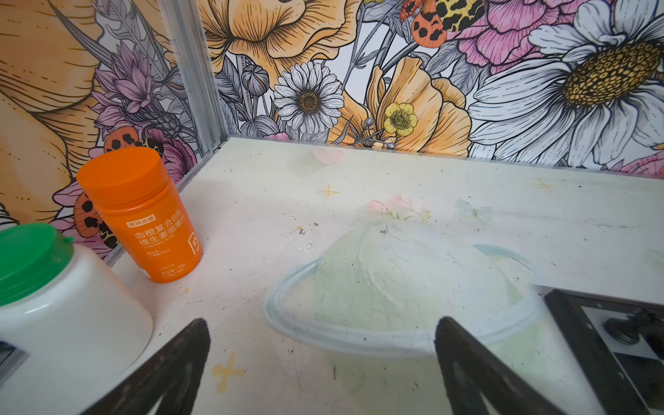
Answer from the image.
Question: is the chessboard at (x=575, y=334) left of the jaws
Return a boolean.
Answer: False

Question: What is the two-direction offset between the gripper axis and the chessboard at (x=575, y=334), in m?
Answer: 0.202 meters to the right and 0.086 meters down

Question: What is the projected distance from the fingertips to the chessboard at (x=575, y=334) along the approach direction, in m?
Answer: 0.058 meters

